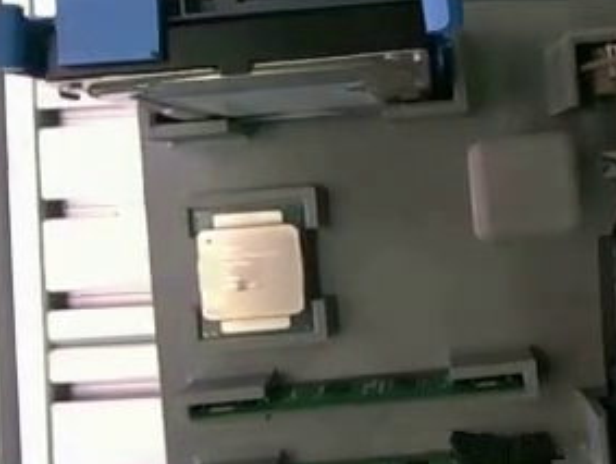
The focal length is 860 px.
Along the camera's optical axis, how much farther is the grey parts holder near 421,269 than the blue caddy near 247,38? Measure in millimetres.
144 mm

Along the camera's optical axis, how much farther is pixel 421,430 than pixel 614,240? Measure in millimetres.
64 mm

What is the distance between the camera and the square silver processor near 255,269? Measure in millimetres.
366 mm

